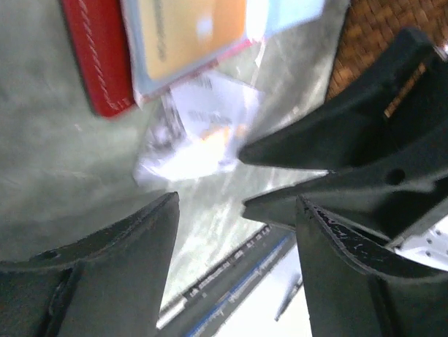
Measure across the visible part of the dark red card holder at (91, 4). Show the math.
Physical size ≈ 1.4 cm
Edge pixels: (75, 53), (126, 41)
Size in the image = √((126 - 75)² + (53 - 41)²) = 52 px
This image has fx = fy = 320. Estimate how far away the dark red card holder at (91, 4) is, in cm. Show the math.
Distance from the camera = focal length · physical size / size in the image = 320 · 1.4 / 52 = 8.6 cm
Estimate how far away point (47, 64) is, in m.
0.083
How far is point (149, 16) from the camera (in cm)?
8.9
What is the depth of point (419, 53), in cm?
15.6
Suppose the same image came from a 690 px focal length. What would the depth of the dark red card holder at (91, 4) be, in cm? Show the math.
Distance from the camera = focal length · physical size / size in the image = 690 · 1.4 / 52 = 18.6 cm
